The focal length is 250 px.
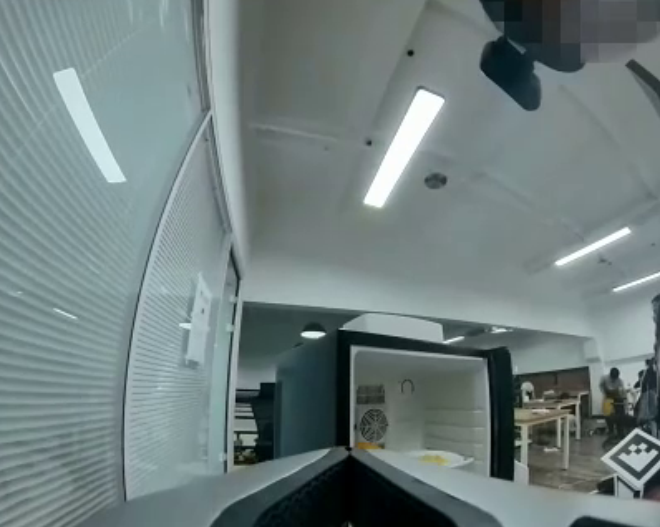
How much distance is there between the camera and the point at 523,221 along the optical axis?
3.202 meters

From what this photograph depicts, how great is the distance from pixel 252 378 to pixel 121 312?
2.757 m

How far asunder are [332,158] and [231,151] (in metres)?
1.277

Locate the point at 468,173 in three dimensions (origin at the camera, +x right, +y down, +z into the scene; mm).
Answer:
(1600, -1138, 2770)

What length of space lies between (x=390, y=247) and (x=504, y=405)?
3.164 meters

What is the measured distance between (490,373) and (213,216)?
173.6 centimetres

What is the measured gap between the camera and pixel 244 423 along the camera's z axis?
255.8 centimetres

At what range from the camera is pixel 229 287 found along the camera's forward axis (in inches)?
98.62

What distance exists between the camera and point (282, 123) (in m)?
2.467

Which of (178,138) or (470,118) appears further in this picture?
(470,118)

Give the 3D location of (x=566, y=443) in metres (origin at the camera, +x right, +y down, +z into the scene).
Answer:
(2.975, 2.044, 1.803)

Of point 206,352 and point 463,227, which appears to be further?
point 463,227

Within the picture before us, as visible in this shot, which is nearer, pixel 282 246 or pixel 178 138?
pixel 178 138

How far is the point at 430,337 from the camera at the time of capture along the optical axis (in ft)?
1.630

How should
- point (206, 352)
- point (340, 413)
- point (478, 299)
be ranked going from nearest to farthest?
1. point (340, 413)
2. point (206, 352)
3. point (478, 299)

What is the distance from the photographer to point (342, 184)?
3028 mm

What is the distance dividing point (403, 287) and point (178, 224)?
2798mm

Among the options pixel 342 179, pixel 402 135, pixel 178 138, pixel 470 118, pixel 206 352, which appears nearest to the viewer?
pixel 178 138

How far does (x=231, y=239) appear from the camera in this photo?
2080 mm

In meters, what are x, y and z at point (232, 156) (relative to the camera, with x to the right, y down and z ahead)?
(-0.698, -0.798, 1.795)

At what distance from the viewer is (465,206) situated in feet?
10.392

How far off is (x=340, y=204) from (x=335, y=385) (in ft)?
10.186

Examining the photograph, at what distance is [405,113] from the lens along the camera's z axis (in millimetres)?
1682
